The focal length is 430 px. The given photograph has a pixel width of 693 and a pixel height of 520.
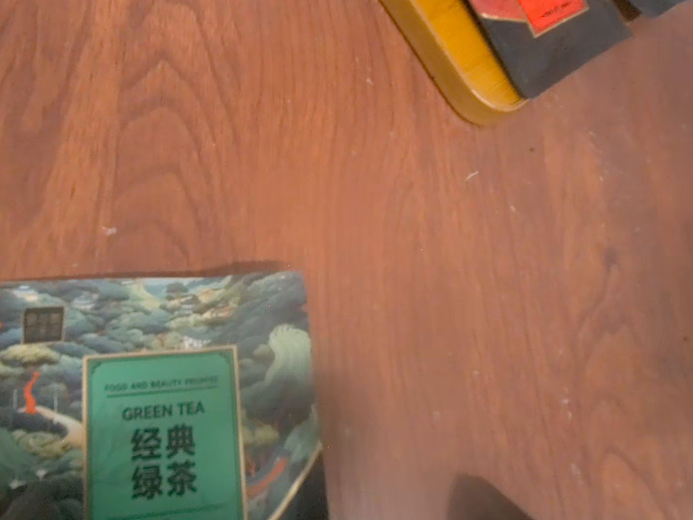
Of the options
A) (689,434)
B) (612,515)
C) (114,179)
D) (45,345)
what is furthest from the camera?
(689,434)

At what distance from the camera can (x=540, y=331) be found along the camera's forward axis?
18.0cm

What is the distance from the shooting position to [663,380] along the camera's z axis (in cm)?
20.6

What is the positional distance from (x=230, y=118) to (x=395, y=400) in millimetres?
100

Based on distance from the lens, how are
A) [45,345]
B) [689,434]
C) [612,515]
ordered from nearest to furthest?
[45,345] → [612,515] → [689,434]

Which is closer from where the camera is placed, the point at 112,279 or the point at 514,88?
the point at 112,279

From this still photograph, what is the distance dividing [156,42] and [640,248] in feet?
0.71

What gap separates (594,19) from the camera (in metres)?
0.21

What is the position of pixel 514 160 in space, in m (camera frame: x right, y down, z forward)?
(0.066, -0.039, 0.196)

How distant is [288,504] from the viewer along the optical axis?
0.349 ft

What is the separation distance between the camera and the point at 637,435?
0.19 m

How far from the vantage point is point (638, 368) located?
0.20 m

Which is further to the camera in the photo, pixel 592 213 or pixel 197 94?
pixel 592 213

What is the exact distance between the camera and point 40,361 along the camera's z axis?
89mm

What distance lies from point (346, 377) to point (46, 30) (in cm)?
13.5

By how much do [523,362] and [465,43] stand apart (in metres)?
0.12

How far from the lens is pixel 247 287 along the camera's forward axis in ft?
0.38

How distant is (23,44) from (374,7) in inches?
5.17

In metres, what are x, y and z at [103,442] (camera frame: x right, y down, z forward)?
(-0.056, 0.039, 0.089)

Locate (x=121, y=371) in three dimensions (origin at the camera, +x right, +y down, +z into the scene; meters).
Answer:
(-0.055, 0.025, 0.095)

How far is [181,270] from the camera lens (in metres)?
0.12

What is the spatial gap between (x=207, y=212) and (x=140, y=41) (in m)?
0.06
